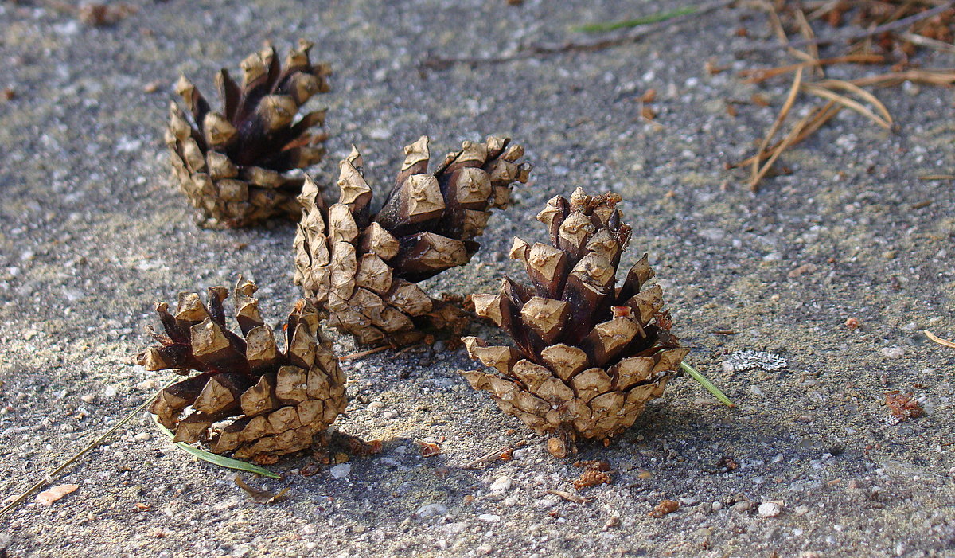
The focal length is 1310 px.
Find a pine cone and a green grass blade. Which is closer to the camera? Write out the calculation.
Pine cone: pixel (578, 328), depth ≈ 23.6 cm
Green grass blade: pixel (635, 21), depth ≈ 37.7 cm
Depths: 23.6 < 37.7
Answer: pine cone
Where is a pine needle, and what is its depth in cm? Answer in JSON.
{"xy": [216, 457], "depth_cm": 24.5}
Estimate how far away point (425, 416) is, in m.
0.26
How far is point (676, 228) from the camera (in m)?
0.30
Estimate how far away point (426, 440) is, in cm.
25.0
